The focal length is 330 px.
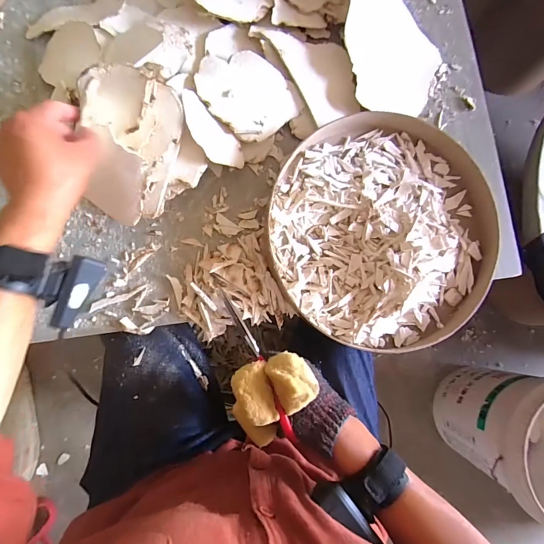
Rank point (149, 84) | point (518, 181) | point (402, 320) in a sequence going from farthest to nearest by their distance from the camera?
point (518, 181) → point (402, 320) → point (149, 84)

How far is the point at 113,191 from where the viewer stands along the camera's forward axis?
0.38 metres

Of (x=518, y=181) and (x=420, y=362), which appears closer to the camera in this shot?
(x=518, y=181)

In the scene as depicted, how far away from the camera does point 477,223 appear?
451 millimetres

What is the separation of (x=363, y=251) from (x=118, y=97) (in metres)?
0.35

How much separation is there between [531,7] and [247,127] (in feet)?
3.19

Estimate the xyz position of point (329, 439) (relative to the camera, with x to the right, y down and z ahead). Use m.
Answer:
(0.056, 0.163, 0.318)

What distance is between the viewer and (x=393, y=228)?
0.42m

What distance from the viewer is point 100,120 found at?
0.37 metres

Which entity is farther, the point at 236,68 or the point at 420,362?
the point at 420,362

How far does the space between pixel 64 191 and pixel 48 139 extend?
45 millimetres

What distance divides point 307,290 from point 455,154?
0.908 feet

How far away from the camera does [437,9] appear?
0.50 m

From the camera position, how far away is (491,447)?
0.68m

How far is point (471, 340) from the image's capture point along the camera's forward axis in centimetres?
94.3

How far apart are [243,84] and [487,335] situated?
930 millimetres

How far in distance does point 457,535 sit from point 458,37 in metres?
0.64

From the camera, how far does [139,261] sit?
42.8 centimetres

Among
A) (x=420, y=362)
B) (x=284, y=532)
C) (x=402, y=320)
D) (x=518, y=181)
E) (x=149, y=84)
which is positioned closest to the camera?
(x=284, y=532)

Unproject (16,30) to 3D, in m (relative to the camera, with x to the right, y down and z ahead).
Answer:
(-0.356, -0.335, 0.454)

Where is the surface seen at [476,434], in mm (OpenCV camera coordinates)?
(462, 368, 737)

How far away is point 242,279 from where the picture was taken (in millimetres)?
403
